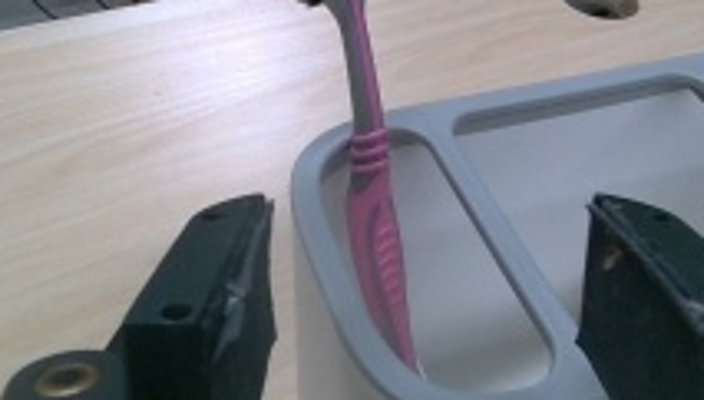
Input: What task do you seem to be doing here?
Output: I seem to be either putting a toothbrush into a holder or taking it out.
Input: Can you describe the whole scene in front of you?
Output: A pink and grey toothbrush stands in one compartment of a pale holder with a grey rim, on a light wood-look surface. The two dark jaws of my gripper are open on either side of the view. A small part of a dark object shows at the top edge.
Input: Based on this photo, what's the distance between the point at (659,127) and the grey holder box near (682,170), in mm?
Output: 25
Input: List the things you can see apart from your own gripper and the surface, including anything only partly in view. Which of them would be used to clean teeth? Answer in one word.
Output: Toothbrush
Input: What's the range from the camera to the grey holder box near (682,170), in mm?
Output: 213
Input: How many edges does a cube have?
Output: A cube has twelve edges.
Input: depth of the point at (64,269)
[mm]
Output: 264
Input: Tell me how far into the scene the point at (262,97) sits, measured from the camera. [mm]
Output: 341
